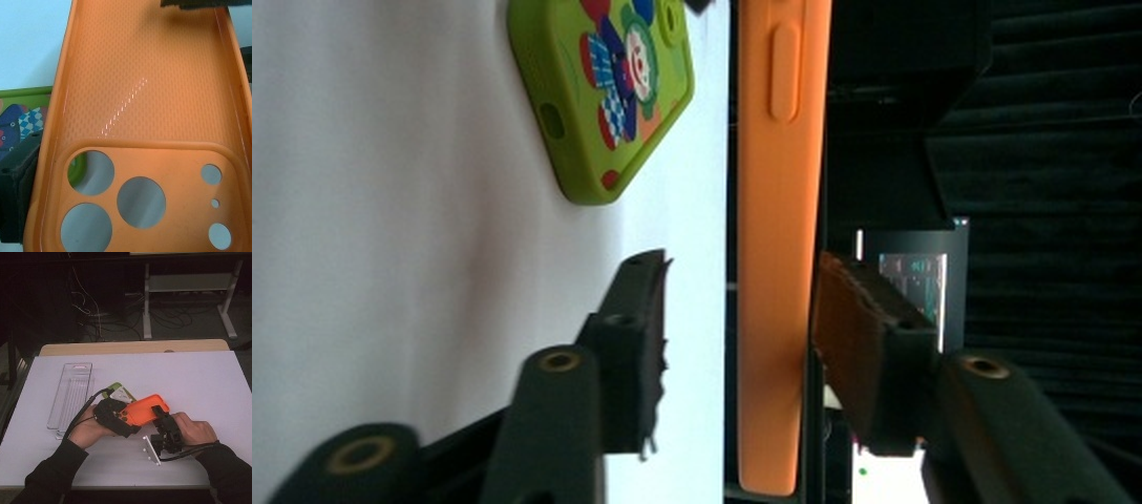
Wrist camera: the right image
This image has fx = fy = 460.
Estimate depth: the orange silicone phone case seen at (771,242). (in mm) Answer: 92 millimeters
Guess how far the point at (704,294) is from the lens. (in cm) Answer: 35.8 centimeters
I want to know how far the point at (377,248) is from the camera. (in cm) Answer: 9.6 centimeters
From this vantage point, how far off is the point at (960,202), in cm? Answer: 186.3 centimeters
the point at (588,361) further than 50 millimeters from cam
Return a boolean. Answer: true
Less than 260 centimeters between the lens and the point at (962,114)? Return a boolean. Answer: true
